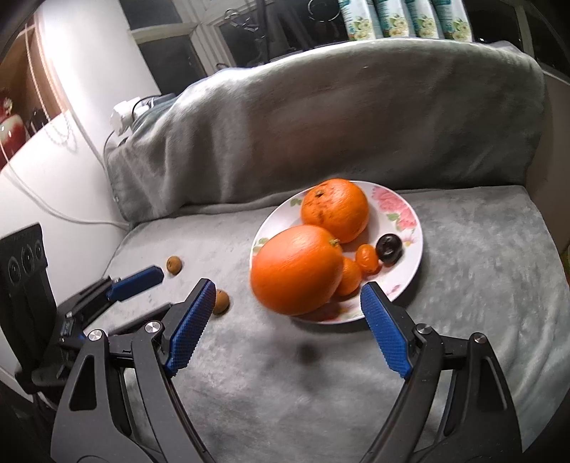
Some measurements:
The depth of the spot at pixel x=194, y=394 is 16 centimeters.
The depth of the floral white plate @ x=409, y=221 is 20 centimeters.
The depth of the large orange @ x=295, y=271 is 14 centimeters.
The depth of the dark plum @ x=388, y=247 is 18 centimeters.
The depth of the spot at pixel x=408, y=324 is 7 centimeters.
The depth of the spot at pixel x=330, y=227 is 21 centimeters.
